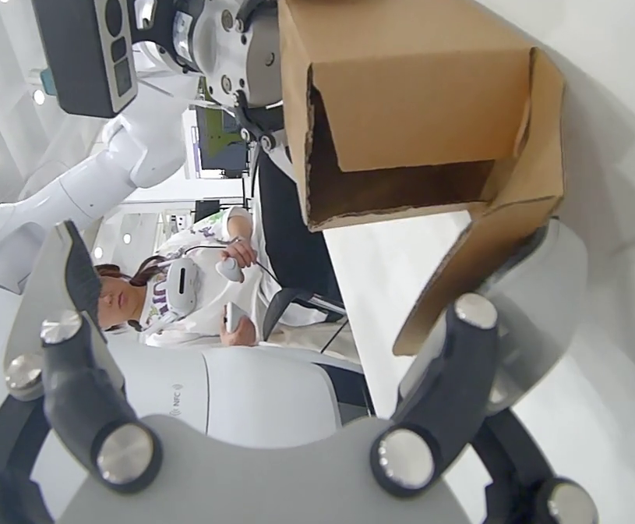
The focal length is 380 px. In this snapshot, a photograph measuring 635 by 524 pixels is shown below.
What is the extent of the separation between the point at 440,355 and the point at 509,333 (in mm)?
17

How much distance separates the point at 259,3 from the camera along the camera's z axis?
0.168m

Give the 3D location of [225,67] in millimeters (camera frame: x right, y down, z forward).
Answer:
(-59, -124, 215)

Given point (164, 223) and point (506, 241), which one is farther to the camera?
point (164, 223)

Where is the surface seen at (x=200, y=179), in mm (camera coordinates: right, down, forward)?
(-1874, -1317, 5675)

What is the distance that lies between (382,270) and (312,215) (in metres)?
0.180

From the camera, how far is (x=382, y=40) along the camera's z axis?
0.115 metres

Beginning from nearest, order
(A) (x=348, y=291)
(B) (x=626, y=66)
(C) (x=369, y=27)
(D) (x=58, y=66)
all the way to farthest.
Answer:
(B) (x=626, y=66)
(C) (x=369, y=27)
(D) (x=58, y=66)
(A) (x=348, y=291)

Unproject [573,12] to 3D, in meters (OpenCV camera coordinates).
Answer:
(0.083, -0.079, 0.108)

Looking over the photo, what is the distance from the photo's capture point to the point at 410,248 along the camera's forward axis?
0.259m

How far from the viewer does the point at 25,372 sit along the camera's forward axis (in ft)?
0.247

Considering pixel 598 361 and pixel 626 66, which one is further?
pixel 598 361

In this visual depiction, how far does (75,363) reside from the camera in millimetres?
72

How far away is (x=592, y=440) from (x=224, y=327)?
96.7 centimetres

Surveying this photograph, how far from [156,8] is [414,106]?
20.4 cm

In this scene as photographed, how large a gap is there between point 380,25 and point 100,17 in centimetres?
12.5

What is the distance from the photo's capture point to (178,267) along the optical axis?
1.029 meters

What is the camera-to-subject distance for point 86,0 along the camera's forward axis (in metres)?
0.132

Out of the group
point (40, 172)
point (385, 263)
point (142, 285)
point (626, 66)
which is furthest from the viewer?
point (40, 172)

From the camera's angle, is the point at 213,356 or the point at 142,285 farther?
the point at 142,285

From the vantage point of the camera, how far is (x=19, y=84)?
4.401m

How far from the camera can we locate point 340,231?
43.1 cm

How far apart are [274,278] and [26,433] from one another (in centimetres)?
87.6
